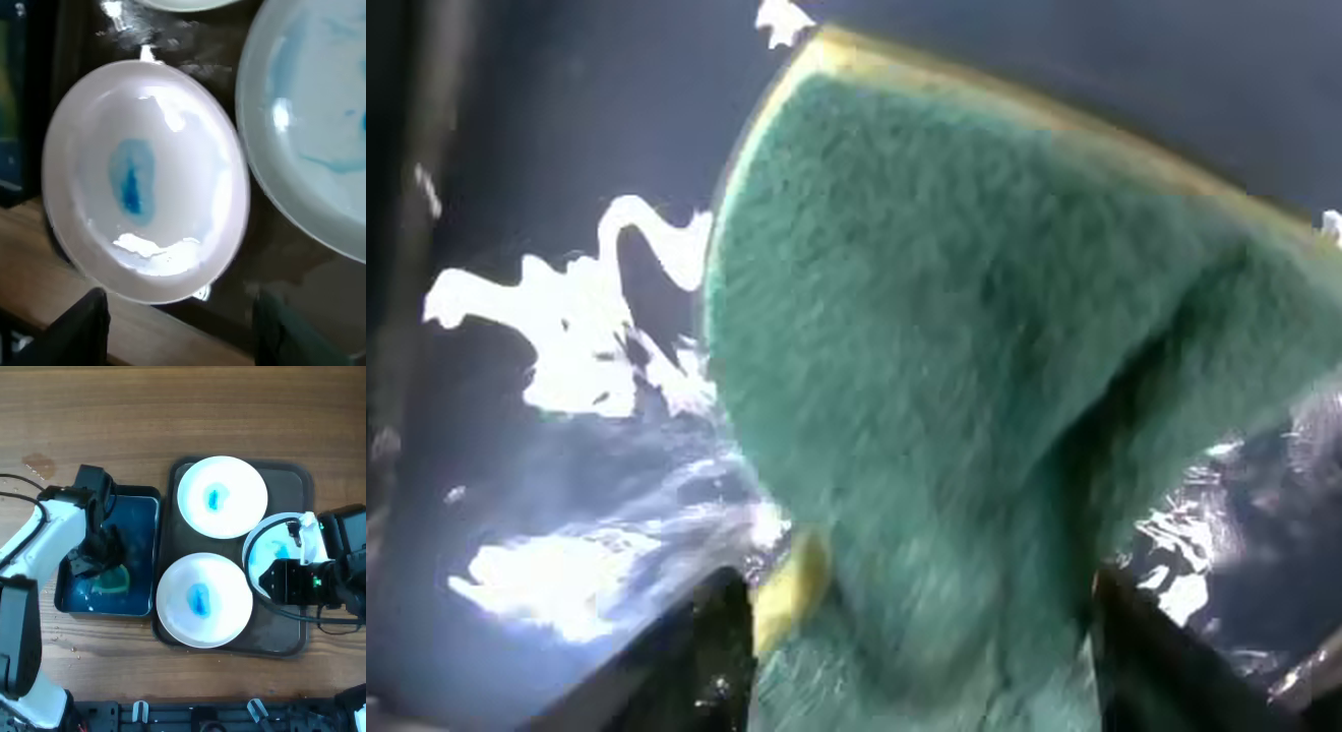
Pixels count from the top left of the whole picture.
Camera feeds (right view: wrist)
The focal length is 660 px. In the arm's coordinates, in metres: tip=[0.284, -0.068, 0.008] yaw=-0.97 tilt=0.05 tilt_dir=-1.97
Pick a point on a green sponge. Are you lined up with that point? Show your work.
Green sponge: pixel (980, 367)
Spot straight below the gripper: (916, 601)
Gap right in the image ≈ 0.009 m
Gap up in the image ≈ 0.034 m
Image right, in the arm's axes = (cos(yaw), sin(yaw)) = (cos(-0.97), sin(-0.97)) = (0.565, -0.825)
Image up, in the arm's axes = (-sin(yaw), cos(yaw)) = (0.825, 0.565)
Move = gap right · image right + gap up · image up = 0.009 · (0.565, -0.825) + 0.034 · (0.825, 0.565) = (0.033, 0.012) m
Target = tip + move = (0.284, -0.068) + (0.033, 0.012) = (0.317, -0.056) m
Distance to move = √(0.033² + 0.012²) = 0.035 m
Lined up (within 0.02 m)? 0.035 ≥ 0.02, so no
